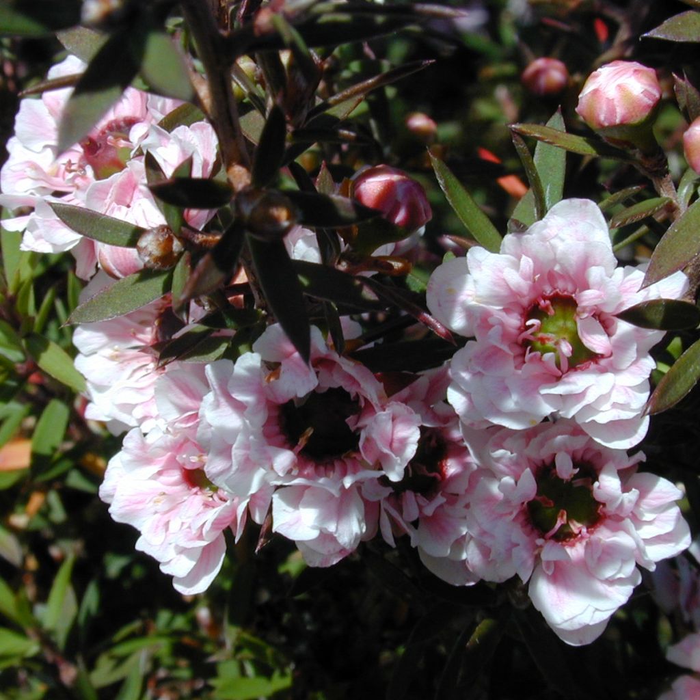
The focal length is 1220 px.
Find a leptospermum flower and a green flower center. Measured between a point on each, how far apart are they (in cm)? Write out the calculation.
Leptospermum flower: pixel (551, 329), depth: about 10.3 cm
Green flower center: pixel (321, 424), depth: about 10.2 cm
Difference in the image plane: about 2.1 cm
Depth difference = 10.3 - 10.2 = 0.1 cm
Total distance = sqrt(difference in the image plane^2 + depth difference^2) = sqrt(2.1^2 + 0.1^2) = 2.1 cm
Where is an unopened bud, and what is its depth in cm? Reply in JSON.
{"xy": [621, 102], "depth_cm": 10.2}
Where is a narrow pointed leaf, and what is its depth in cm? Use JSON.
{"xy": [282, 290], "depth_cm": 8.8}
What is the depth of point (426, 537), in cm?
10.3
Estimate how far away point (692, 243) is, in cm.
9.7
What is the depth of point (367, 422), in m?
0.099
